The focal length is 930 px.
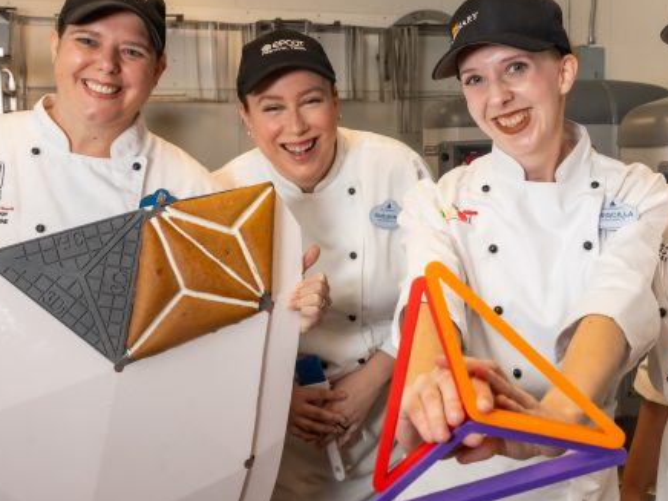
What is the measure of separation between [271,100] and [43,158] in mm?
450

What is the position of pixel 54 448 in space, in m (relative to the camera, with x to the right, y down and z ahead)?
(-0.42, 0.30, 1.45)

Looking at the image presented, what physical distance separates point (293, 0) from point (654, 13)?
2.00 meters

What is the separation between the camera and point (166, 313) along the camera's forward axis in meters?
1.47

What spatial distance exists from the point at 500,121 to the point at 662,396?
1.76ft

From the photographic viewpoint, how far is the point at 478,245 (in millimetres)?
1506

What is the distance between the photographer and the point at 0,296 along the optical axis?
1.45 metres

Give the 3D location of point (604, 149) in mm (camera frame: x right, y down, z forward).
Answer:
(1049, -393, 3560)

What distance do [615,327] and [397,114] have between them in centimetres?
409

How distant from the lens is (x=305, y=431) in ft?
6.12

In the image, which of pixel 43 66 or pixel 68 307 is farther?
pixel 43 66

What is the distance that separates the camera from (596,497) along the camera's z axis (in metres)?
1.48

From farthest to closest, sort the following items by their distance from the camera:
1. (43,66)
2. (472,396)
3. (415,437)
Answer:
(43,66), (415,437), (472,396)

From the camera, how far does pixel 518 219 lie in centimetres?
149

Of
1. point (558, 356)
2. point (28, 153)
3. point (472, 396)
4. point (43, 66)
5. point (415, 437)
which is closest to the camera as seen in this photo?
point (472, 396)

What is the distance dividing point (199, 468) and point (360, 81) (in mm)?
3898

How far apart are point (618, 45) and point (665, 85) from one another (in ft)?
1.67

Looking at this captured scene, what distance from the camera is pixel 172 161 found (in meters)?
1.81

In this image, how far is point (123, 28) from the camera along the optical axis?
1.70 m

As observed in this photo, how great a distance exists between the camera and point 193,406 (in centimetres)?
151

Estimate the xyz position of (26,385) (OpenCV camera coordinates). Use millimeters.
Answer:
(-462, 204, 1445)

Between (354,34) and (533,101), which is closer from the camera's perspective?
(533,101)
